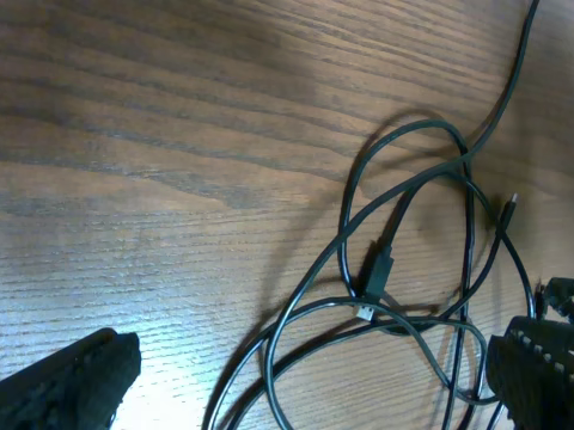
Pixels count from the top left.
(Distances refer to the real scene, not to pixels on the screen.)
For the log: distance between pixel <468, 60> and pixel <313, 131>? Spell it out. One hundred thirty-two millimetres
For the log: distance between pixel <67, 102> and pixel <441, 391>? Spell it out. Two hundred eighty-seven millimetres
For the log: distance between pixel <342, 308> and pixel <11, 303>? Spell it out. One hundred fifty-six millimetres
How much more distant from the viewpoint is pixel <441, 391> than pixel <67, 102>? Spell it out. One hundred sixteen millimetres
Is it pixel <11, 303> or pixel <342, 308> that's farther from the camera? Pixel <342, 308>
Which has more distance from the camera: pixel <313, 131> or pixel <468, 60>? Pixel <468, 60>
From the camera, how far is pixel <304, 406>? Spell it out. Two hundred twenty-one millimetres
